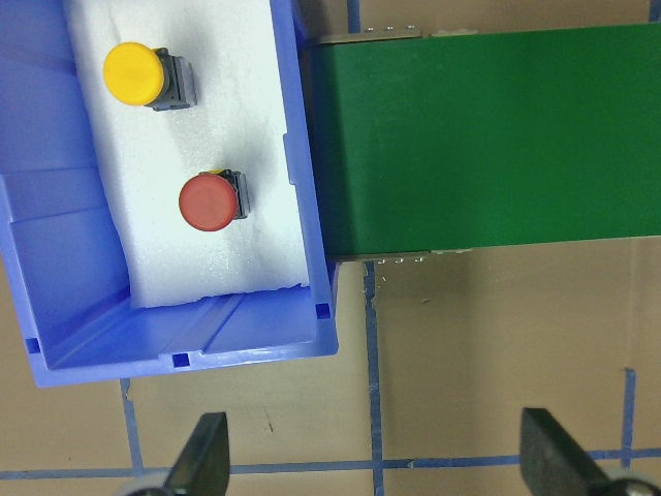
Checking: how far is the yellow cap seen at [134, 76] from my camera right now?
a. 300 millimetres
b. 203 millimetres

a. 300 millimetres

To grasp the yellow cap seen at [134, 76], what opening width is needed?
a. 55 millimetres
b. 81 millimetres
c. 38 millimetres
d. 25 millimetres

c. 38 millimetres

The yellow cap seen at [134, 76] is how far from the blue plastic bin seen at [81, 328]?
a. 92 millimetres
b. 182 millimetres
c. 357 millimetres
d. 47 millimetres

b. 182 millimetres

